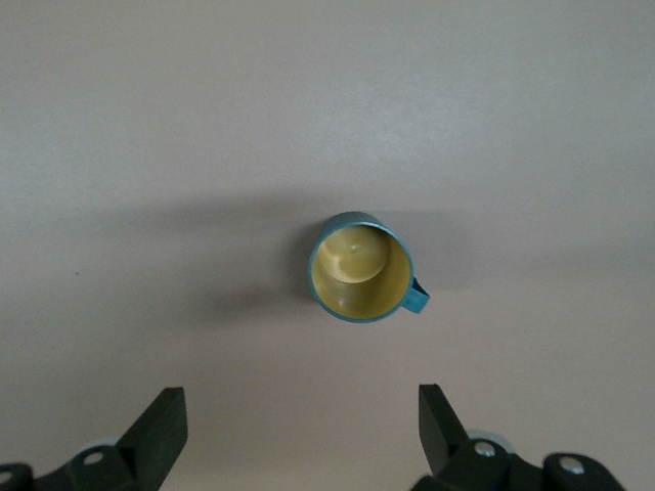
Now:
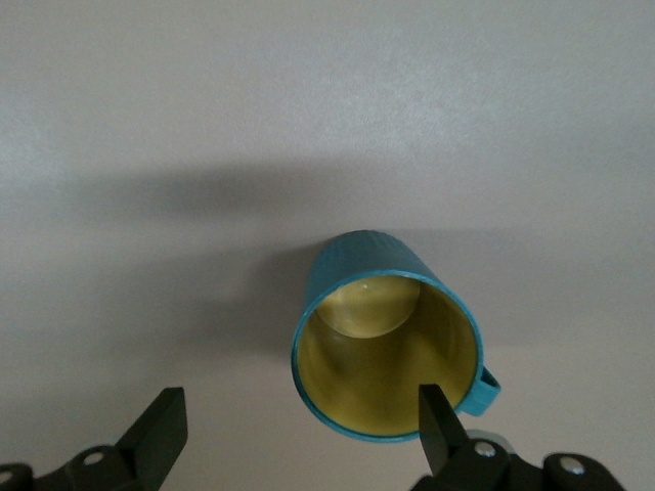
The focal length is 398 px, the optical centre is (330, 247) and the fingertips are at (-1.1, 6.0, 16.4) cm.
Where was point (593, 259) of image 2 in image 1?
[505, 230]
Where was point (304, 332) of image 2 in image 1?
[315, 273]
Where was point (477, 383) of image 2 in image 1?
[411, 289]
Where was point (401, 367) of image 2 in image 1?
[376, 291]
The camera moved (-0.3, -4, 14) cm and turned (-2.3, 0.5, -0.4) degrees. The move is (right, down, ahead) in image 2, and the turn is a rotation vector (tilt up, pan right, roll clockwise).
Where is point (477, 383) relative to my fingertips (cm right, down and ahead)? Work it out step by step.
Same point in image 1: (411, 289)
Lens distortion: small
Without the rotation = (411, 289) rotated by (2.3, -0.5, 0.4) degrees = (407, 273)
Shift in y = 273 - 383 = -110 px
Pixels from centre = 273 - 247 = 26 px
Depth = (focal length * move down - pixels from centre * move ahead) / shift = (398 * (-4) - 26 * 14) / (-110) = (-1592 - 364) / (-110) = -1956 / (-110) = 17.8 cm
Right of the camera = (x - centre x) * depth / focal length = (477 - 330) * 17.8 / 398 = 6.6 cm
Down from the camera = (y - centre y) * depth / focal length = (383 - 247) * 17.8 / 398 = 6.1 cm
Offset = (right, down, depth) - fingertips = (6.6, 6.1, 17.8) - (-1.1, 6.0, 16.4) = (7.7, 0.1, 1.4) cm
Is that point where the fingertips would close? no
